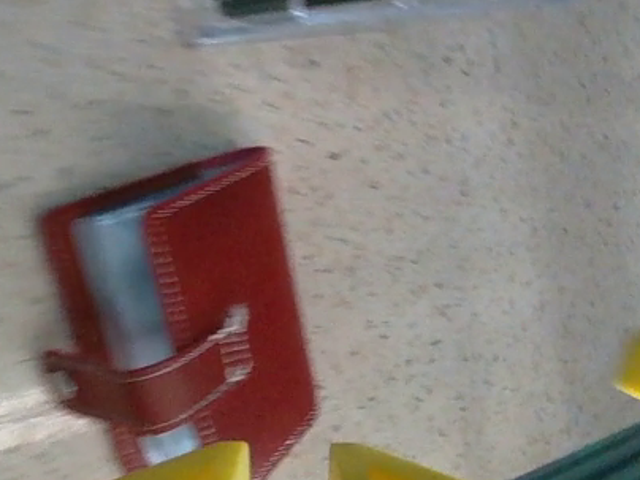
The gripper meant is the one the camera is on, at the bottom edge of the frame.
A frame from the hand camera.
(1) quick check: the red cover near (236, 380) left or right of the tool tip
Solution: left
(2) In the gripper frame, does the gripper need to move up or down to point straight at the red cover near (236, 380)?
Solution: down
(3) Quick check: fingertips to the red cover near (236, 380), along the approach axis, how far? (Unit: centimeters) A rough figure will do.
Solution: 9
